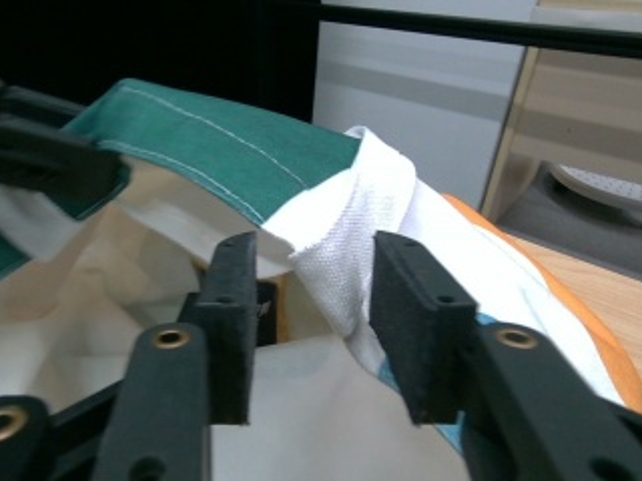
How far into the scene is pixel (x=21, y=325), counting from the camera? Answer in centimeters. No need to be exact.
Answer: 23
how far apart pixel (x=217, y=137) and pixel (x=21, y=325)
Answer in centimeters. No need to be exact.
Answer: 17
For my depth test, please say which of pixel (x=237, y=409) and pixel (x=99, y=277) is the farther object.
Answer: pixel (x=99, y=277)
